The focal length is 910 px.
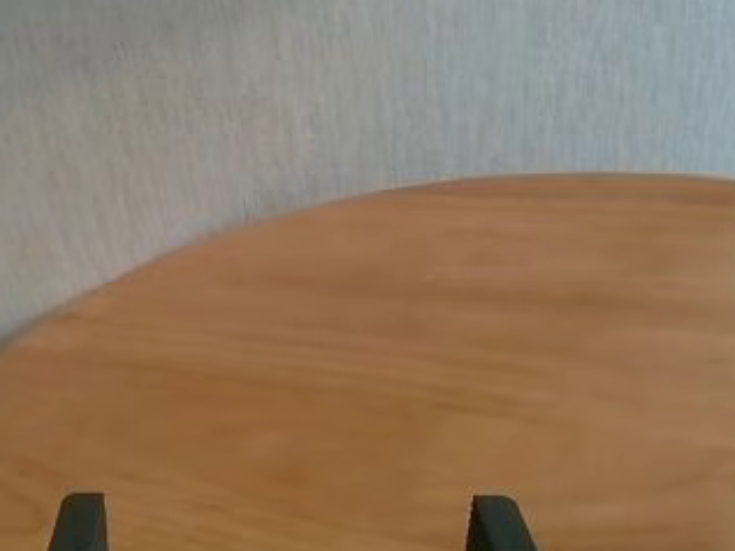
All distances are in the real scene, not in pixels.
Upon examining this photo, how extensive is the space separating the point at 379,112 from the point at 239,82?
4.75 inches

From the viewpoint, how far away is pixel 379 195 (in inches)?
22.66

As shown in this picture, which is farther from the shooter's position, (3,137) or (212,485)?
(3,137)

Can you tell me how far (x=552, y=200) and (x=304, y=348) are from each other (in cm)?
18.7

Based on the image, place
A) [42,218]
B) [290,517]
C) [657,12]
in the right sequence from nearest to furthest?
[290,517]
[42,218]
[657,12]

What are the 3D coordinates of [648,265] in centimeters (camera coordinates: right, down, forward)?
(13.7, -0.5, 47.7)

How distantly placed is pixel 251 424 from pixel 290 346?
0.195 ft

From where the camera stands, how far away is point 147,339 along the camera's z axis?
464 millimetres

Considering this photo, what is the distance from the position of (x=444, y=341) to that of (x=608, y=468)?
105mm

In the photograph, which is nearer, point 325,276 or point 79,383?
point 79,383

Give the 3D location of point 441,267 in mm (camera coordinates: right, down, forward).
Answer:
(38, -4, 495)

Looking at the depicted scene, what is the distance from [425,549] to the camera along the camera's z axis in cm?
32.9

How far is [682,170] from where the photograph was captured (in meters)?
0.936

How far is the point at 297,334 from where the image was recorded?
1.491 ft

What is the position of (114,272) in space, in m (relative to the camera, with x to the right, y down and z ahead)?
(-0.149, -0.002, 0.522)

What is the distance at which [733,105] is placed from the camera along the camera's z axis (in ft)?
3.168

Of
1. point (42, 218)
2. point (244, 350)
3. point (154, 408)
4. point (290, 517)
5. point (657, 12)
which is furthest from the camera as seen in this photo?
point (657, 12)

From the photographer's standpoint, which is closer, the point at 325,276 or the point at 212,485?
the point at 212,485

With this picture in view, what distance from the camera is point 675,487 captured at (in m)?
0.346

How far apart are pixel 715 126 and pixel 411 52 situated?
1.463ft

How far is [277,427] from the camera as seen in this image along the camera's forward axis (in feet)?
1.295

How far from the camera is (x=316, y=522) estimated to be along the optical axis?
34.5cm

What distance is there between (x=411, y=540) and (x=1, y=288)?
0.893ft
